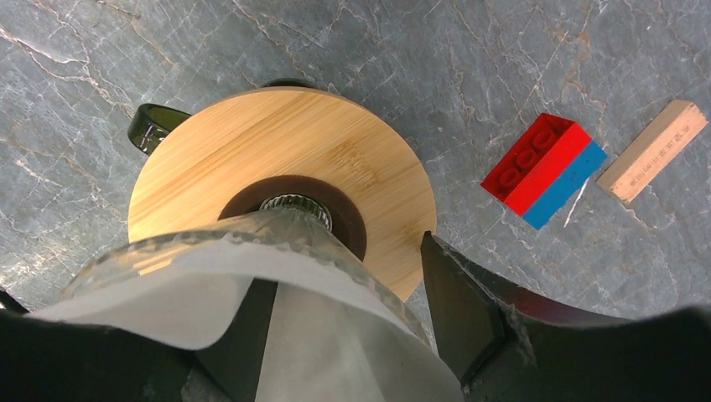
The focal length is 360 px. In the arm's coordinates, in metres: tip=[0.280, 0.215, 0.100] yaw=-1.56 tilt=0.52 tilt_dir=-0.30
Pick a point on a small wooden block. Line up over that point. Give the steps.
Small wooden block: pixel (680, 121)
Spot straight below the gripper: (349, 242)
Gap right in the picture ~ 0.242 m
Gap up in the picture ~ 0.030 m
Picture right, in the arm's axes = (cos(yaw), sin(yaw)) = (cos(-1.56), sin(-1.56)) = (0.011, -1.000)
Picture up, in the arm's axes = (-sin(yaw), cos(yaw)) = (1.000, 0.011)
Move = gap right * picture right + gap up * picture up = 0.242 * (0.011, -1.000) + 0.030 * (1.000, 0.011) = (0.033, -0.242) m
New position = tip + move = (0.280, 0.215) + (0.033, -0.242) = (0.313, -0.027) m
Length of the move = sqrt(0.033**2 + (-0.242)**2) = 0.244 m
Already lined up (within 0.02 m)? 0.244 >= 0.02, so no
